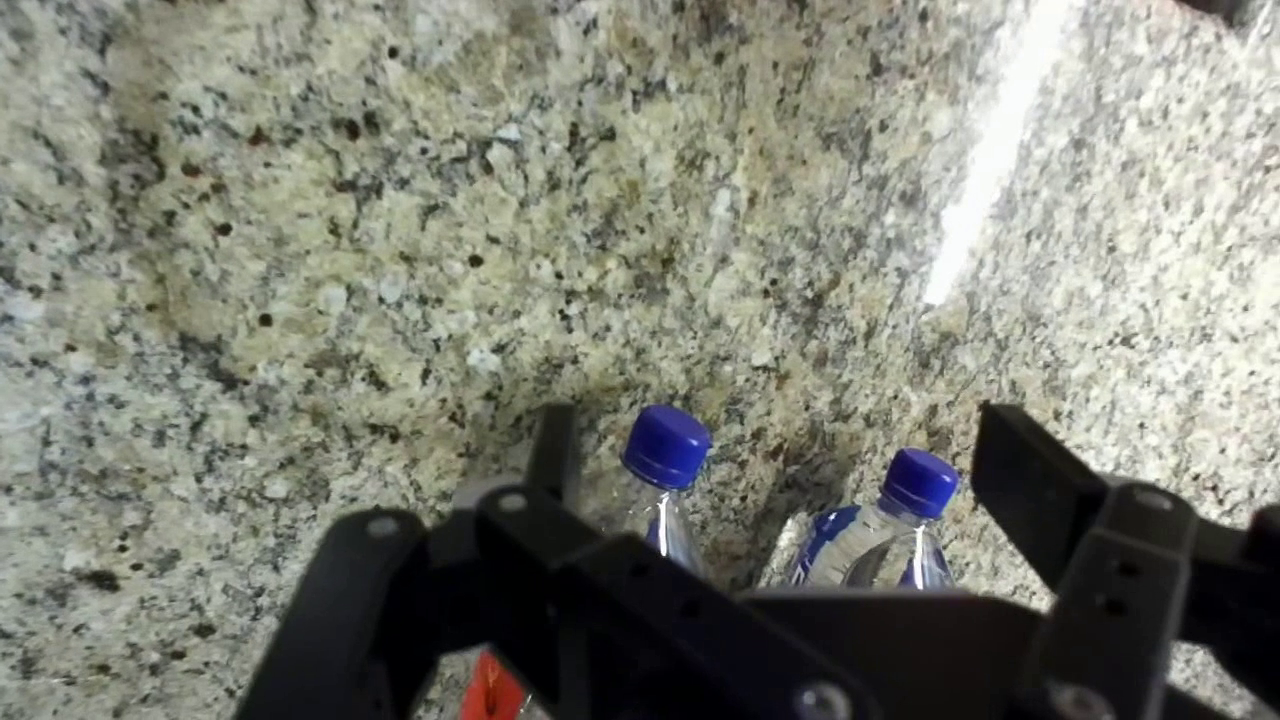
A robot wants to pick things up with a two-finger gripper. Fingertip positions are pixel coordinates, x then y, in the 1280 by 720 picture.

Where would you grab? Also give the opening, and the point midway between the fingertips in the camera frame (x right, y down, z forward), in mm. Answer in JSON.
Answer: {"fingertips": [[577, 444], [717, 412]], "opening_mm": 61, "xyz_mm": [2, 27, 303]}

